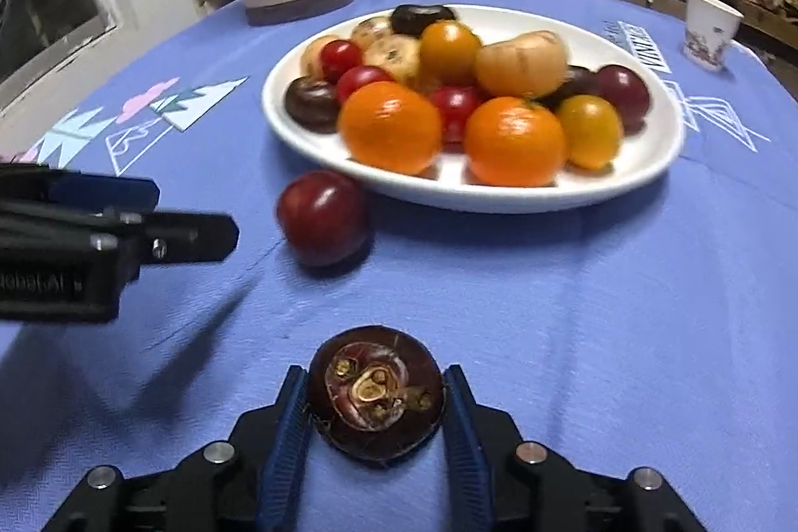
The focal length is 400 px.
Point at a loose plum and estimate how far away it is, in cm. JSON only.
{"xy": [323, 216], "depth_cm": 14.9}
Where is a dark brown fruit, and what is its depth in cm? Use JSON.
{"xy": [377, 398], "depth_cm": 10.6}
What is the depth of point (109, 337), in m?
0.16
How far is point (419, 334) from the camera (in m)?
0.15
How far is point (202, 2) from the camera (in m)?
1.22
